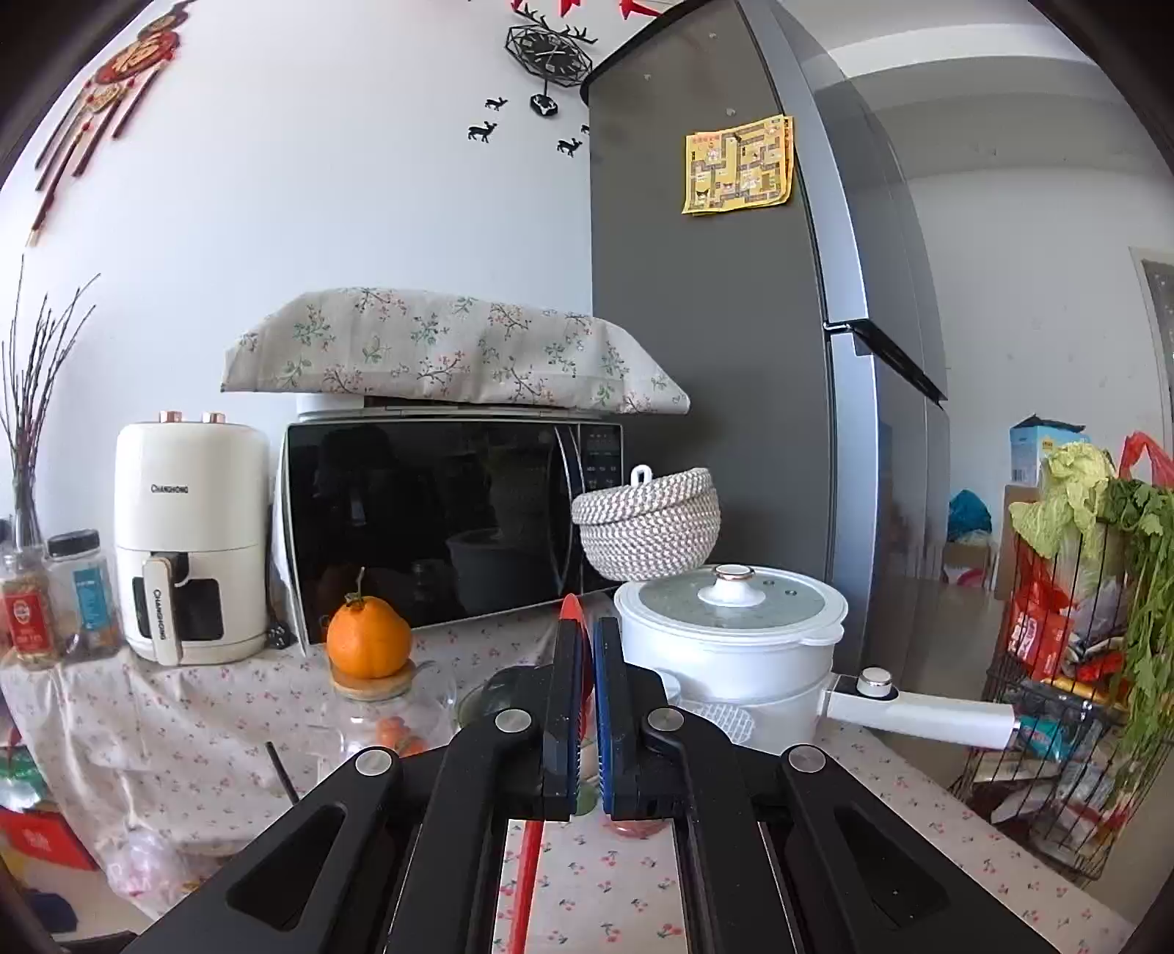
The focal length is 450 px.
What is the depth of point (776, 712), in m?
0.336
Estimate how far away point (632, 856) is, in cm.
29.5
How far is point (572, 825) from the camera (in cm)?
33.3
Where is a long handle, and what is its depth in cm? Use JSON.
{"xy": [910, 713], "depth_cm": 30.1}
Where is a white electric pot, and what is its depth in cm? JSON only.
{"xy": [752, 637], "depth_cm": 32.6}
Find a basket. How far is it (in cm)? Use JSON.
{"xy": [650, 528], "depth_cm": 45.3}
